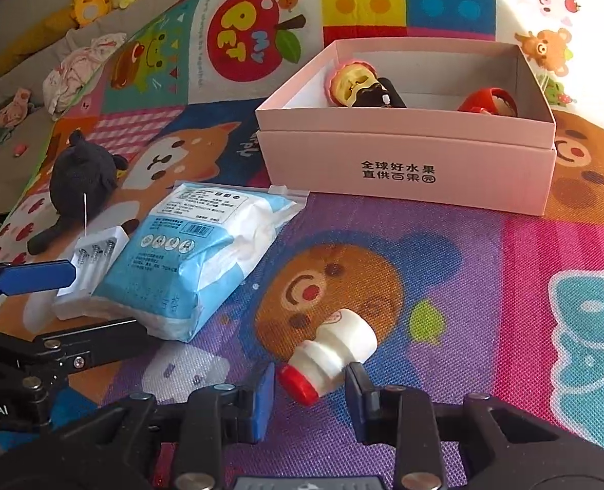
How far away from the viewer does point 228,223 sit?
0.684 feet

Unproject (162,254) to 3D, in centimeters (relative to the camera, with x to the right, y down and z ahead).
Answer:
(-7.5, 0.4, 19.7)

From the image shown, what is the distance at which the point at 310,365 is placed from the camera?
13.3cm

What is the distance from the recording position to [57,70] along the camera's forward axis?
1023 millimetres

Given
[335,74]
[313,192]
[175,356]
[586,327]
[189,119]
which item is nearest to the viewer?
[586,327]

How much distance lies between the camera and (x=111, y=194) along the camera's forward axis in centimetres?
36.9

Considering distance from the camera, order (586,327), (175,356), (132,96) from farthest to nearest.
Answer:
(132,96), (175,356), (586,327)

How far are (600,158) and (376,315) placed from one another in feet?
0.84

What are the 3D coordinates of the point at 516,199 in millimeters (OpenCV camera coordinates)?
(139, -32, 221)

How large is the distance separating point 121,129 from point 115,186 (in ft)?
0.86

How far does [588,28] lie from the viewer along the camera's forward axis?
11.03 inches

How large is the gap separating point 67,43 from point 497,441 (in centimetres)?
184.0

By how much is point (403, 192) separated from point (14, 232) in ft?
1.50

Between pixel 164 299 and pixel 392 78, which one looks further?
pixel 392 78

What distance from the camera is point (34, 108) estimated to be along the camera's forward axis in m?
1.47

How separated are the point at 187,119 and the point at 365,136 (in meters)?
0.32

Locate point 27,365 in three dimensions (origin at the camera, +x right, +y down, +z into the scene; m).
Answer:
(-0.104, 0.042, 0.112)

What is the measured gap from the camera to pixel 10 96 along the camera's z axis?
4.942ft

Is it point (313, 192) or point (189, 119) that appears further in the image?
point (189, 119)

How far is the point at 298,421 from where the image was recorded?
0.16 meters

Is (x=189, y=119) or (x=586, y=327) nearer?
(x=586, y=327)

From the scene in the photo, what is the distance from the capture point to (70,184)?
30.5 cm

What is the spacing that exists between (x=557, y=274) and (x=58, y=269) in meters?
0.31
